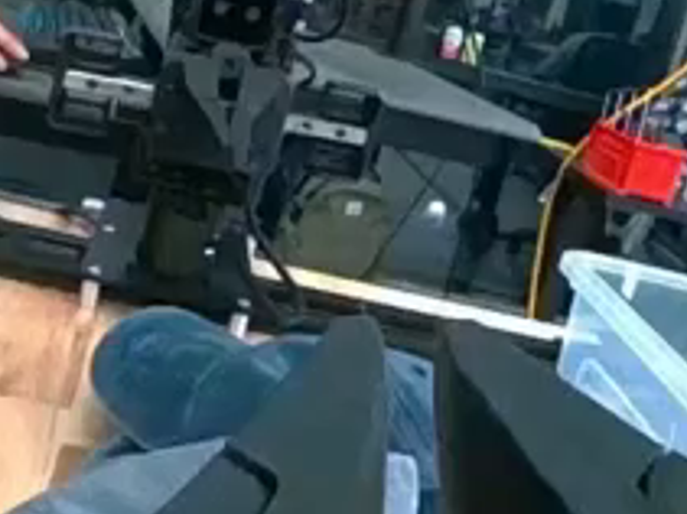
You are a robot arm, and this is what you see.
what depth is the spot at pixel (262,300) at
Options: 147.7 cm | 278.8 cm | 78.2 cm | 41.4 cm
78.2 cm
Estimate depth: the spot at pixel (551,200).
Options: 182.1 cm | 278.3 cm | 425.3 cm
278.3 cm
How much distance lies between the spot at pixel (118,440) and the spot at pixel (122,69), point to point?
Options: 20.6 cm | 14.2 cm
20.6 cm
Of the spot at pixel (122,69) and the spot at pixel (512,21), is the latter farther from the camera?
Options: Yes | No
Yes
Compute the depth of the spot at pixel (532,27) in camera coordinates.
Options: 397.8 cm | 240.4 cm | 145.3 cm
397.8 cm
